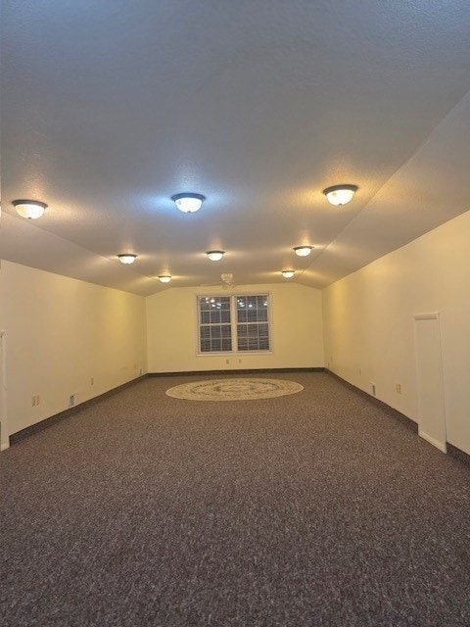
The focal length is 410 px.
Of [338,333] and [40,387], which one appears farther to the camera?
[338,333]

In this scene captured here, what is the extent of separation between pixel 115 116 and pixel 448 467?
3899 millimetres

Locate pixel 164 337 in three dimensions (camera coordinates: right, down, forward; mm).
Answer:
(-1963, 663, 11391)

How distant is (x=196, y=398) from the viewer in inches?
309

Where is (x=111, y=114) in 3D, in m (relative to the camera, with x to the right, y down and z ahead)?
(-0.64, -1.03, 2.14)

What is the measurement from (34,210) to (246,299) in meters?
8.43

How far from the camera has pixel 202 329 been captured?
1156 cm

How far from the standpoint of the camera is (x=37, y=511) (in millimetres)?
3113

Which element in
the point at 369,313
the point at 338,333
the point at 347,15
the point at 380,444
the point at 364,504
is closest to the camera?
the point at 347,15

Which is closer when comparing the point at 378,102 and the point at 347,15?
the point at 347,15

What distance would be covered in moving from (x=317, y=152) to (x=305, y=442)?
10.6 feet

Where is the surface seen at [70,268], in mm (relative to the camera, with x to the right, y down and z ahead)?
(-2483, -671, 6199)

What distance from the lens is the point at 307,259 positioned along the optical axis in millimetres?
7195

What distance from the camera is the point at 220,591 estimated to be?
2.10m

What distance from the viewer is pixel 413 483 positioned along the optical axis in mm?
3412

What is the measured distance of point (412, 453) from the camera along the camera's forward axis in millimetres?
4207

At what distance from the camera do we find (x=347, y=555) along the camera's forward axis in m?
2.38

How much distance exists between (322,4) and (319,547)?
271cm

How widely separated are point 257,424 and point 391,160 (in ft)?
12.6

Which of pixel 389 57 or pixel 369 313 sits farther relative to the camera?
pixel 369 313

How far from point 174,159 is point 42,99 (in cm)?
91

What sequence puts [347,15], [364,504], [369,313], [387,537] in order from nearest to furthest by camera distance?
[347,15] → [387,537] → [364,504] → [369,313]

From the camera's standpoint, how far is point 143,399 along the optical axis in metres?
7.98
